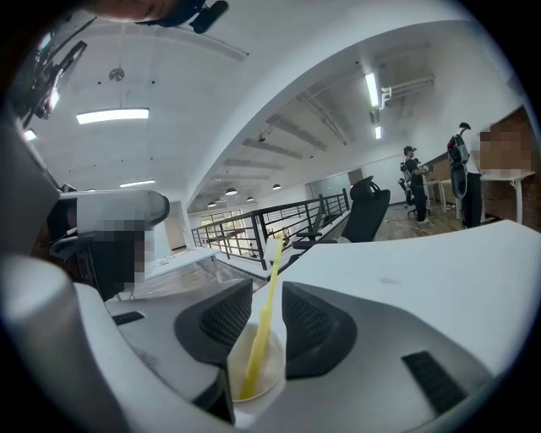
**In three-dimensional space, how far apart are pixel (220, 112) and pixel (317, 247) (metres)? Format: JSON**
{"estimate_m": 2.56}

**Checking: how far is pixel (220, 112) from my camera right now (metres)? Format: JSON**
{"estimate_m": 1.79}

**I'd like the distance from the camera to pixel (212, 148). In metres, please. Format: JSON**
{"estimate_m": 2.14}

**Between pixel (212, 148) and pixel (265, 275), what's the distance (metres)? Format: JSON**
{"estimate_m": 2.36}

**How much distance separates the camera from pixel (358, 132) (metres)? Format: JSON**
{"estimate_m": 3.71}

